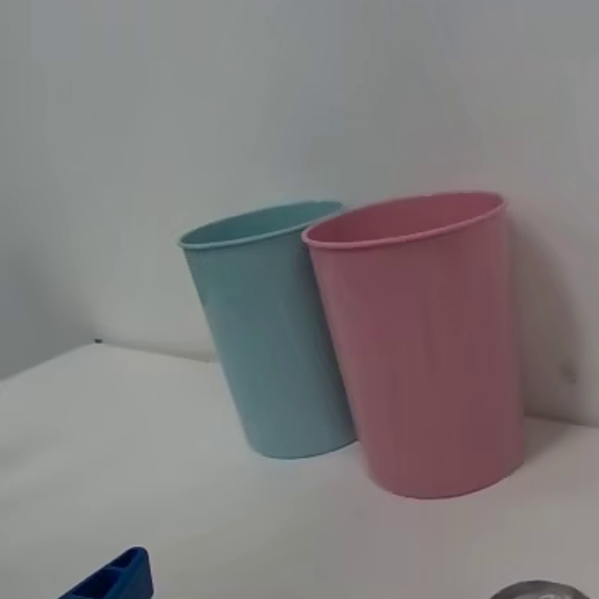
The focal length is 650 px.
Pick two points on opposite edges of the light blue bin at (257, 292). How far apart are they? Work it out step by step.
Actual size ≈ 26.3 cm
Edges: (258, 212), (291, 457)
Apparent size = √((291 − 258)² + (457 − 212)²) = 247 px
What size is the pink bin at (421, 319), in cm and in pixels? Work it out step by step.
Actual size ≈ 26.5 cm
Edges: (398, 199), (477, 488)
Apparent size = √((477 − 398)² + (488 − 199)²) = 300 px
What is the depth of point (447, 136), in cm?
55.9
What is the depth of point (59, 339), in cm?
122.7
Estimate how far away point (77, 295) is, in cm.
110.7
